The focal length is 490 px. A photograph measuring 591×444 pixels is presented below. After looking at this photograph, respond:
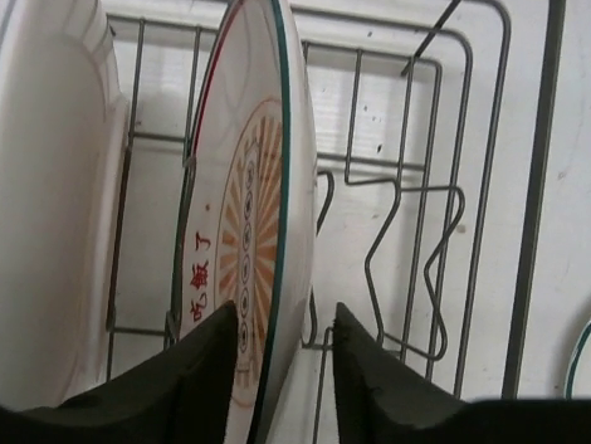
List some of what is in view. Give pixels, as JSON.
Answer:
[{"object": "orange plate", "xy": [260, 203]}]

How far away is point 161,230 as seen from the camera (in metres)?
0.298

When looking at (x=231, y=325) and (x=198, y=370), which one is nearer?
(x=198, y=370)

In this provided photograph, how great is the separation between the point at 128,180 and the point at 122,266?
51 mm

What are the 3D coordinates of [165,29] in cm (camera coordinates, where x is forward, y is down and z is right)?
(29.8, -11.2, -7.6)

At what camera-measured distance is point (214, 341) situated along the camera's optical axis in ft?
0.357

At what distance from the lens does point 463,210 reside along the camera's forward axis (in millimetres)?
307

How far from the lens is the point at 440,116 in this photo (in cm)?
30.8

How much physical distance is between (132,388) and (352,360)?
0.138 ft

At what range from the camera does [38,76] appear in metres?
0.130

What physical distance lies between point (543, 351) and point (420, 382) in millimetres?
270

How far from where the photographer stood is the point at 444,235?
0.925ft

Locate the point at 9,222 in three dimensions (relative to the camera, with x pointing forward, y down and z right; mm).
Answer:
(110, 0, -64)

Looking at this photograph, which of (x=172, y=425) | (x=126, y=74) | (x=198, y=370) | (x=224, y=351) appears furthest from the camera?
(x=126, y=74)

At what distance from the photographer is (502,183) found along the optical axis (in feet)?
1.018

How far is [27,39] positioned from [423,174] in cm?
23.3

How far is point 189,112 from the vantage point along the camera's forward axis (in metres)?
0.295
